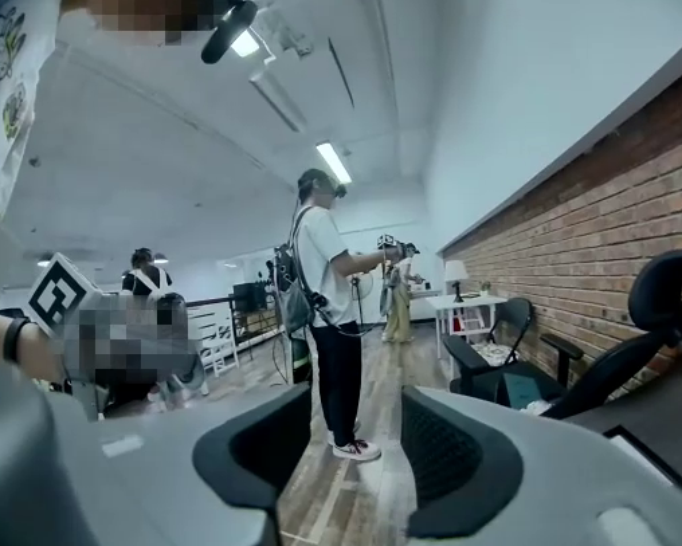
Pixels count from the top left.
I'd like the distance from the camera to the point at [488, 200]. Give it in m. 1.22 metres
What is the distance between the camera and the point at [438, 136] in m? 2.07 metres
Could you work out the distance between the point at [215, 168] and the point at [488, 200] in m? 3.72 metres
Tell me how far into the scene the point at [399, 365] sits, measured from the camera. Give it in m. 2.09 metres
